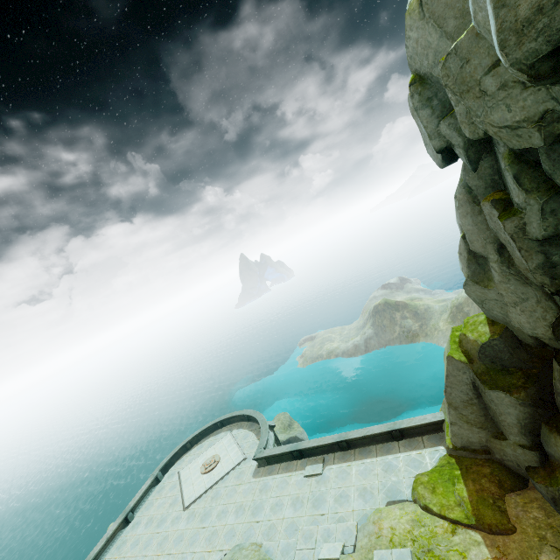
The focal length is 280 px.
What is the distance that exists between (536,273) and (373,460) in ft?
48.9

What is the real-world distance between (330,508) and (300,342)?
57.6 m

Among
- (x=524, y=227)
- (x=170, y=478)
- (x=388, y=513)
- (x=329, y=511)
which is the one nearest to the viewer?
(x=524, y=227)

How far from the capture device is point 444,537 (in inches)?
463

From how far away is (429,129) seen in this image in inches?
406

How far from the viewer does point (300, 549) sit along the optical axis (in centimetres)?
1462

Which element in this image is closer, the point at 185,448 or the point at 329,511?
the point at 329,511

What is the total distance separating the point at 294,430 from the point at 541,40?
40.5 m

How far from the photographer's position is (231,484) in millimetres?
21719

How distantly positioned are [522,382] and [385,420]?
3101 centimetres

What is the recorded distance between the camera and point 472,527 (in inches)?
456

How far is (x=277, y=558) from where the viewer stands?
14.7 metres

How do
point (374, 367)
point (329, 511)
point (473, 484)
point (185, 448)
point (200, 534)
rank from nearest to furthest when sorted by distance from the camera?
point (473, 484) < point (329, 511) < point (200, 534) < point (185, 448) < point (374, 367)

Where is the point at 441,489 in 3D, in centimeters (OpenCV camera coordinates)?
(774, 1005, 1343)

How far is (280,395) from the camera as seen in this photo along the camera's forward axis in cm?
5828

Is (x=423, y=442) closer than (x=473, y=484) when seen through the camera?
No

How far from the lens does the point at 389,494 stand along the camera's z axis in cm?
1516

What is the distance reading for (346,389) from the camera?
165 feet

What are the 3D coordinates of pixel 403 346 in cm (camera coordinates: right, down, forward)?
(2185, 1181, 4941)

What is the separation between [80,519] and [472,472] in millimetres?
77284

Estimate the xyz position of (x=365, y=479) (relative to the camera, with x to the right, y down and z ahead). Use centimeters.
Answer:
(510, 1190, 1673)

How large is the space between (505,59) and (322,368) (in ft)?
192

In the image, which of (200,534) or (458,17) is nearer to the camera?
(458,17)
